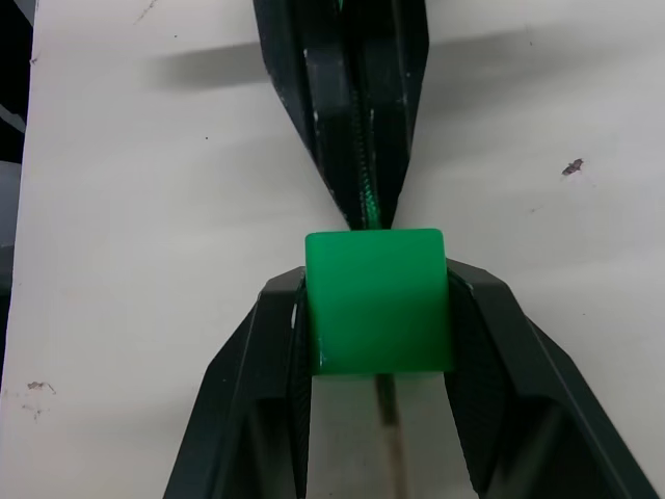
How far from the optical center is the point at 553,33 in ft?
0.42

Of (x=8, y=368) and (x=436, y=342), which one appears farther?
(x=8, y=368)

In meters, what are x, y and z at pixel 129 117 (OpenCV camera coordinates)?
(-0.065, -0.041, 0.128)

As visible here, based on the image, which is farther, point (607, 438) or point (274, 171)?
point (274, 171)

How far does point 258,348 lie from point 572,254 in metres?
0.09

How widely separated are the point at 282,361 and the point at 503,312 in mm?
37

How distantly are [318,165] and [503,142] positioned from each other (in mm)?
60

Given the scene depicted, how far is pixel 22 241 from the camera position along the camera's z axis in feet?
0.38

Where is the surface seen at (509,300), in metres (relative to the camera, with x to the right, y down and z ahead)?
(0.030, 0.009, 0.069)

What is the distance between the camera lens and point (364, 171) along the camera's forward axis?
87 mm

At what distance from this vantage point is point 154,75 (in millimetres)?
133

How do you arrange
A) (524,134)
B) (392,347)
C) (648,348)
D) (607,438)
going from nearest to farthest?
1. (607,438)
2. (392,347)
3. (648,348)
4. (524,134)

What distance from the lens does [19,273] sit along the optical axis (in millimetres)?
112

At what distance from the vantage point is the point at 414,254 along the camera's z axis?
0.08 m

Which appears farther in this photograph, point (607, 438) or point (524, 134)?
point (524, 134)

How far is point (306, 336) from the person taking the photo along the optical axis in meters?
0.08

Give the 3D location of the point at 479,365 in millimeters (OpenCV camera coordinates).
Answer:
(24, 19, 66)

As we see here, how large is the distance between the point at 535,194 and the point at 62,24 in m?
0.17

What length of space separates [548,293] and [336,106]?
69 mm

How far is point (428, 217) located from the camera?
109 mm

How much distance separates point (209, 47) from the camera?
13.5cm

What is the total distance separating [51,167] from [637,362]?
0.17 m

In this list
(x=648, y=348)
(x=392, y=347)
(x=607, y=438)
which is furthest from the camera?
(x=648, y=348)
